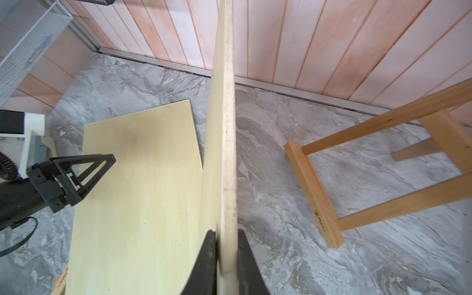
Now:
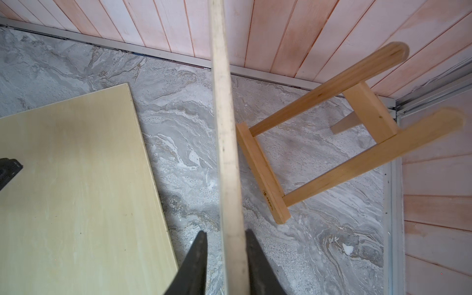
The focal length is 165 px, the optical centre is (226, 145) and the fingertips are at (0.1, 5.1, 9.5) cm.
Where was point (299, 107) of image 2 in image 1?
[362, 130]
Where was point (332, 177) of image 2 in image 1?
[401, 205]
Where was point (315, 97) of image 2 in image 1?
[383, 122]
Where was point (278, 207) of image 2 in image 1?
[331, 229]
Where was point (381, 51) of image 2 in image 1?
[469, 82]
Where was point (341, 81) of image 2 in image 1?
[418, 107]
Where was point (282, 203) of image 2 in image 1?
[335, 226]
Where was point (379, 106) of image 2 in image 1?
[466, 136]
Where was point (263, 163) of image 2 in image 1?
[315, 183]
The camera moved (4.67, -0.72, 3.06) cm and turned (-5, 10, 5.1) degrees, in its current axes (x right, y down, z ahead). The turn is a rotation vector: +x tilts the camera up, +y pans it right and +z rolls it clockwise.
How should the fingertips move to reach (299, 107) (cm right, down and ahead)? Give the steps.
Same point in image 1: (362, 130)
Lens distortion: small
With the camera's turn undone = (362, 130) rotated by (5, -10, -5.1) degrees = (319, 108)
Parallax in x = 319 - 299 = 20 px
Pixels from centre = 319 - 226 = 93 px
Depth = (focal length × move right - pixels from centre × move ahead) / parallax = (165 × 4.67 - 93 × 3.06) / 20 = (770.55 - 284.58) / 20 = 485.97 / 20 = 24.3 cm
Right of the camera ≈ 10.8 cm
Down from the camera ≈ -5.3 cm
From the fingertips = (right, down, depth) - fingertips = (10.8, -5.3, 24.3) - (0.1, 5.1, 9.5) = (10.7, -10.4, 14.8) cm
Would closing now pinch that exact spot? no
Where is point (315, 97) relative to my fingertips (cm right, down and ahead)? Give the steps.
Same point in image 1: (383, 122)
Lens distortion: small
With the camera's turn undone = (383, 122) rotated by (5, -10, -5.1) degrees = (335, 100)
Parallax in x = 335 - 315 = 20 px
Pixels from centre = 335 - 226 = 109 px
Depth = (focal length × move right - pixels from centre × move ahead) / parallax = (165 × 4.67 - 109 × 3.06) / 20 = (770.55 - 333.54) / 20 = 437.01 / 20 = 21.9 cm
Right of the camera ≈ 11.8 cm
Down from the camera ≈ -5.9 cm
From the fingertips = (right, down, depth) - fingertips = (11.8, -5.9, 21.9) - (0.1, 5.1, 9.5) = (11.7, -11.0, 12.4) cm
Would closing now pinch that exact spot? no
